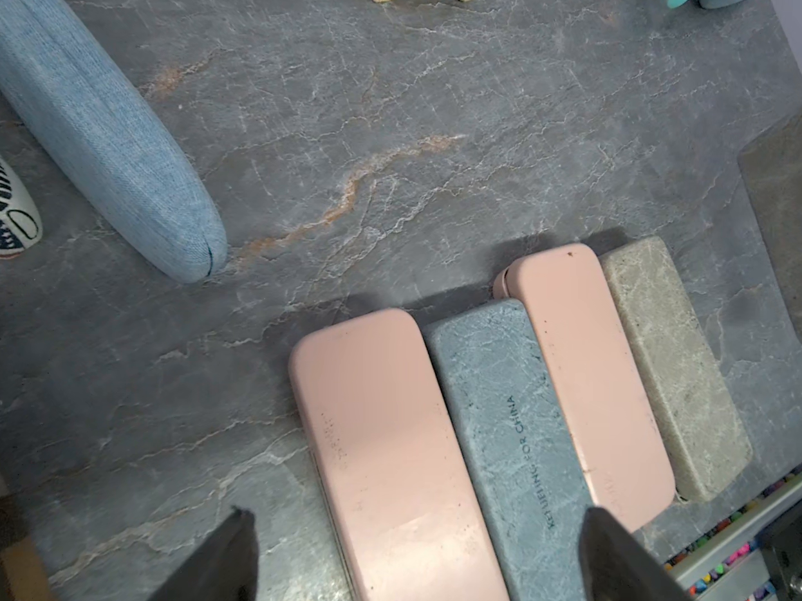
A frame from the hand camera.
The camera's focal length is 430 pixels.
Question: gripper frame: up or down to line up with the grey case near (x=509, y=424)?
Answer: down

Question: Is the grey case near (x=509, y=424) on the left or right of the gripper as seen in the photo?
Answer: right

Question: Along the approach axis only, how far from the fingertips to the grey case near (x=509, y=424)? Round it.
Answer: 11cm

